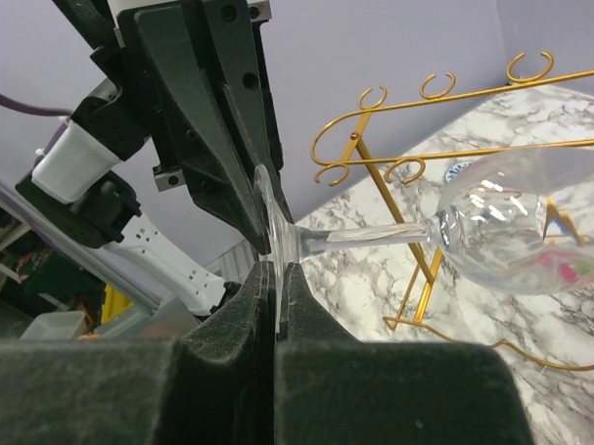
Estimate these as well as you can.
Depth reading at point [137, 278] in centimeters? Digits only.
91.1

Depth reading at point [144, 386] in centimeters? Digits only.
3.1

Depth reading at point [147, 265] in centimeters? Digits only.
56.2

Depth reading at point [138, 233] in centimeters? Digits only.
54.2

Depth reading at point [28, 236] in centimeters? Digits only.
234.6

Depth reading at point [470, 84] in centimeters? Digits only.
89.6

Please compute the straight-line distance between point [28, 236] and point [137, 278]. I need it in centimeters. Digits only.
192.5

